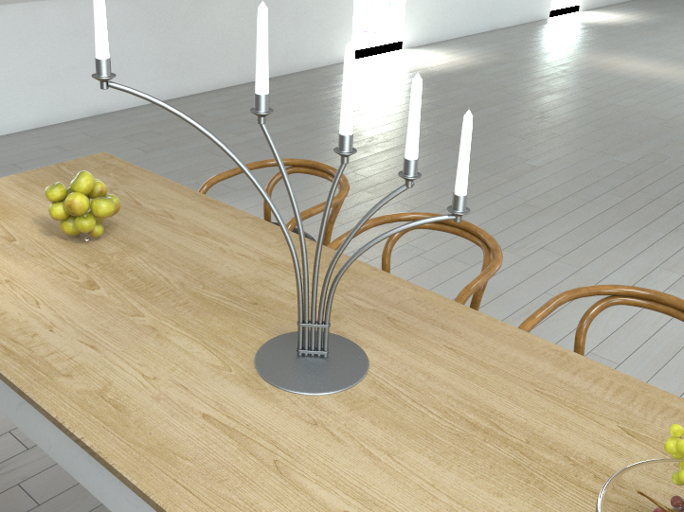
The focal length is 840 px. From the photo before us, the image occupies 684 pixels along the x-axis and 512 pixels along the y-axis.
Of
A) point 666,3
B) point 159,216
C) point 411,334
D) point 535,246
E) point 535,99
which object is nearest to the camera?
point 411,334

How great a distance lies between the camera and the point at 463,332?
6.93ft

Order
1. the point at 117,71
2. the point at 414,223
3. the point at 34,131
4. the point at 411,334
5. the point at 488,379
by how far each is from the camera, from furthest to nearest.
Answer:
the point at 117,71
the point at 34,131
the point at 411,334
the point at 488,379
the point at 414,223

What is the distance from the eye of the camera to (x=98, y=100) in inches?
248

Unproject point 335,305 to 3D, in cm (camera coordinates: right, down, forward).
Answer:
(-2, 13, 221)

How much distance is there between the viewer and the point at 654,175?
5.62 metres

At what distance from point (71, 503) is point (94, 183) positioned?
39.7 inches

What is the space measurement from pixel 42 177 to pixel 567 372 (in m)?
1.93

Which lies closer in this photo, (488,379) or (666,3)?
(488,379)

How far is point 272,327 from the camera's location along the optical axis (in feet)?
6.85

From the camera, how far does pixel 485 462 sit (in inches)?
66.0

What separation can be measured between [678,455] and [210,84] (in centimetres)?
620

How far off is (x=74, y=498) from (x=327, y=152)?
351cm

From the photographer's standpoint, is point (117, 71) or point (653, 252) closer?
point (653, 252)

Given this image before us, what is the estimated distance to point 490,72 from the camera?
26.8 ft

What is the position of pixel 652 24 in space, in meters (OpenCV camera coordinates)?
(4.08, -3.06, 11.03)

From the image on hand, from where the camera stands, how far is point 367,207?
490 centimetres

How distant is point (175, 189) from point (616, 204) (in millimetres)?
3153

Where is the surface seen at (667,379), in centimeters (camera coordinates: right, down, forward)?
(129, 48, 344)

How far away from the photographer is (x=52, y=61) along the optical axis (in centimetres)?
591

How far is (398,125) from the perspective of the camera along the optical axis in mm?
6419

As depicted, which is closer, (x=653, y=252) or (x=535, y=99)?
(x=653, y=252)

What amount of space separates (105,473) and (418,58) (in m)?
7.43
